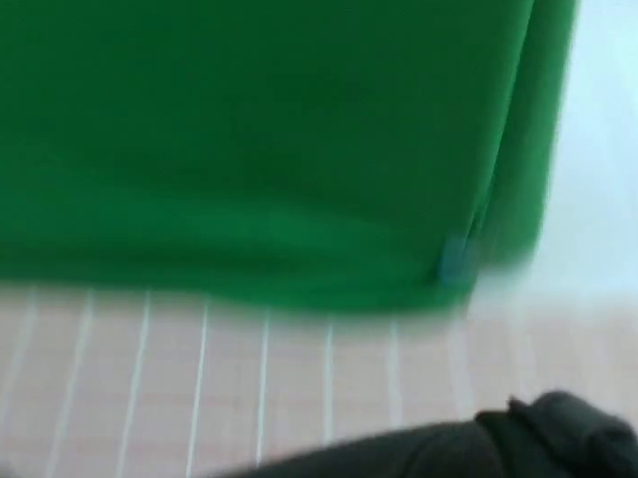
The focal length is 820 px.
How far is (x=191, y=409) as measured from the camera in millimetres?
544

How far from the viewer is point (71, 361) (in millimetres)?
567

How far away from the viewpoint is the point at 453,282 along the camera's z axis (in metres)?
0.609

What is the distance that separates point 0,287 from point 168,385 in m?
0.163

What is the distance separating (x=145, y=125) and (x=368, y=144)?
150mm

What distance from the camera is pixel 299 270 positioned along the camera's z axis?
1.985ft

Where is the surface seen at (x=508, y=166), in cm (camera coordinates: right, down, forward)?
(12.1, -4.7, 55.0)

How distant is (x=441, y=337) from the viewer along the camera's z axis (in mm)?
577

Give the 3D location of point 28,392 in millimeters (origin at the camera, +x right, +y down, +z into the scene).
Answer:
(-200, 106, 551)

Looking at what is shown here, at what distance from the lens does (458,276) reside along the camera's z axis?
61.2 cm

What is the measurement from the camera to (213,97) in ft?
1.736

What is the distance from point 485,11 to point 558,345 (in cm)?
23.1

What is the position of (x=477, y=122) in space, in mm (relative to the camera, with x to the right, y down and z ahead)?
(98, -72, 529)

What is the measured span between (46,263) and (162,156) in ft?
0.458

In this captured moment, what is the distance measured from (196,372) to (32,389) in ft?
0.377

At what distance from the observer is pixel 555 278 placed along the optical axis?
0.609 metres

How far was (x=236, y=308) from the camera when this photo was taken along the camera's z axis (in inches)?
23.45

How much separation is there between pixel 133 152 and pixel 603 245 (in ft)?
1.140
